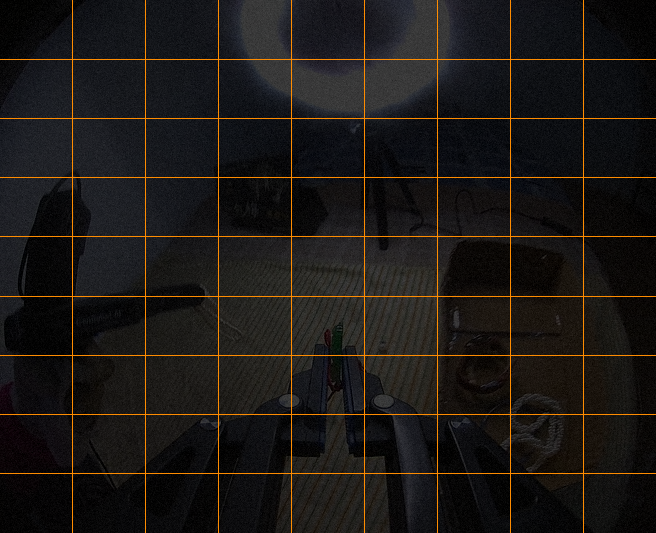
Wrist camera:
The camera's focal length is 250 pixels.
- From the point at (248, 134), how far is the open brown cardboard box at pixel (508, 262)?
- 90.3 cm
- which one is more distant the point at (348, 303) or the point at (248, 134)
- the point at (248, 134)
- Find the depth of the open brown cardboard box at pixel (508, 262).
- 25.8 cm
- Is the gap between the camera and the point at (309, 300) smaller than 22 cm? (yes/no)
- no
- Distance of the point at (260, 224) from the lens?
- 48.0 cm
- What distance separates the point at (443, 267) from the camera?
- 32.7 cm
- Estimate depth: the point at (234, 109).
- 67.4 cm
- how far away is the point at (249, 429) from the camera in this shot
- 6.6 cm
